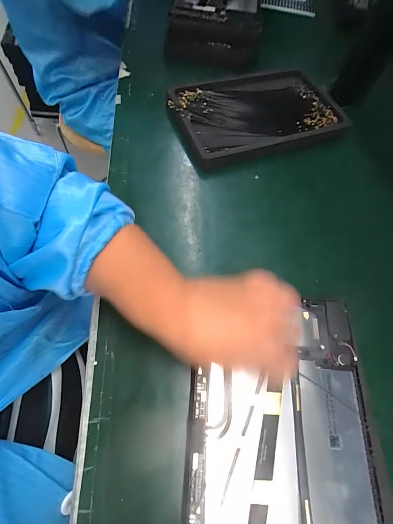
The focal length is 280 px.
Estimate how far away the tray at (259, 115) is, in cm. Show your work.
Opposite edges: (177, 134), (329, 95)
Real span: about 24.0 cm
Span in the image = sqrt((329 - 177)^2 + (134 - 95)^2) = 157 px
Distance from the camera = focal length * real span / span in the image = 280 * 24.0 / 157 = 42.8 cm
